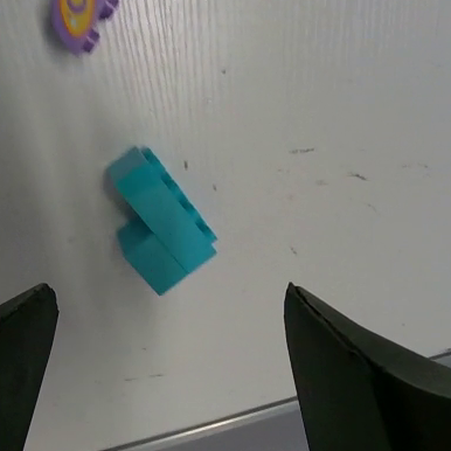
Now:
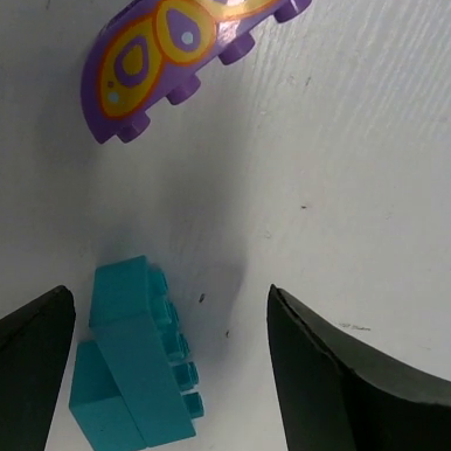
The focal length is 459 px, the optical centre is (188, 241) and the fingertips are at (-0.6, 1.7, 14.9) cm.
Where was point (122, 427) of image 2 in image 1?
[164, 261]
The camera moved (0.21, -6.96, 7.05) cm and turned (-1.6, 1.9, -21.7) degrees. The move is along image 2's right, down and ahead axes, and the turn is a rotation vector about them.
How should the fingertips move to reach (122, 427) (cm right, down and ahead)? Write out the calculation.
In image 1: (164, 261)
Lens distortion: small
Corrected for the turn = (164, 261) rotated by (1.6, -1.9, 21.7) degrees = (146, 235)
Parallax in y = 235 − 427 = -192 px
Pixels from centre = 235 − 241 = -6 px
Depth = (focal length × move down − pixels from centre × move ahead) ÷ parallax = (459 × (-6.96) − (-6) × 7.05) ÷ (-192) = (-3194.64 − (-42.3)) ÷ (-192) = -3152.34 ÷ (-192) = 16.4 cm
Right of the camera = (x − centre x) × depth ÷ focal length = (122 − 188) × 16.4 ÷ 459 = -2.4 cm
Down from the camera = (y − centre y) × depth ÷ focal length = (427 − 241) × 16.4 ÷ 459 = 6.6 cm
Offset = (right, down, depth) − fingertips = (-2.4, 6.6, 16.4) − (-0.6, 1.7, 14.9) = (-1.8, 4.9, 1.5) cm
If I closed now, would that point be between the fingertips? no
